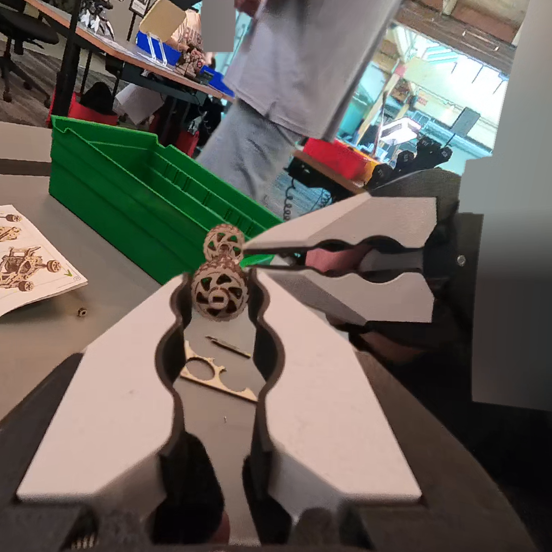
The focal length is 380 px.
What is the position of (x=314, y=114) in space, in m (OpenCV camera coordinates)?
(0.106, -0.510, 1.307)

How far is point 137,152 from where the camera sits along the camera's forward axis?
24.58 inches

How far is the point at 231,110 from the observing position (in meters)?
1.373

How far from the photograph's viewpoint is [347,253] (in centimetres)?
23.6

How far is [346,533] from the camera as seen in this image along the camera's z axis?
0.199 ft

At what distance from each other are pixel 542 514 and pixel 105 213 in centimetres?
50.7

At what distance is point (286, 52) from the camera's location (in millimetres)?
1234

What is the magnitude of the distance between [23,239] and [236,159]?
1087mm

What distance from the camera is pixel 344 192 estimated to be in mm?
1784

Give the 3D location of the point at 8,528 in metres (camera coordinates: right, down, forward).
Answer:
(-0.041, 0.039, 0.049)

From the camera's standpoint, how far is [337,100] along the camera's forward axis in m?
1.316

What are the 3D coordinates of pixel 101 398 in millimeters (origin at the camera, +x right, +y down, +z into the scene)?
(-38, 26, 74)

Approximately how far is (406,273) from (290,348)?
118mm

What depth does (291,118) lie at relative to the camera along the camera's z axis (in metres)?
1.284

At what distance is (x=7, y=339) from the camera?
0.900ft
